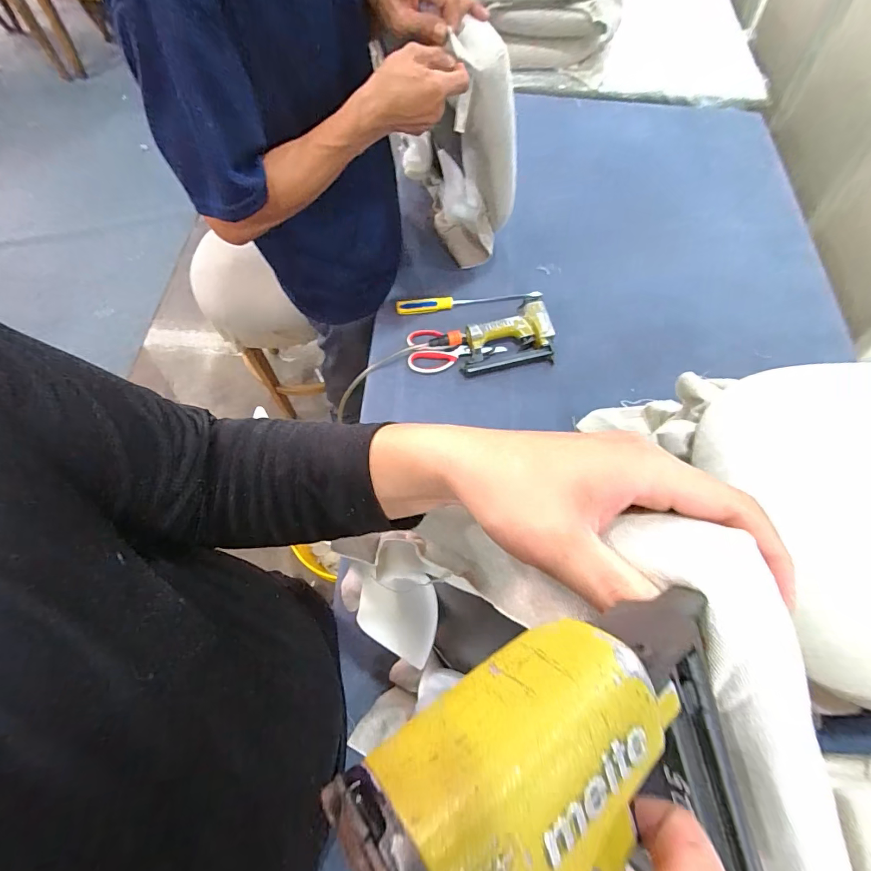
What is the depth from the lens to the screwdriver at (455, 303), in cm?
88.6
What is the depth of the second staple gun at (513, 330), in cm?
84.1
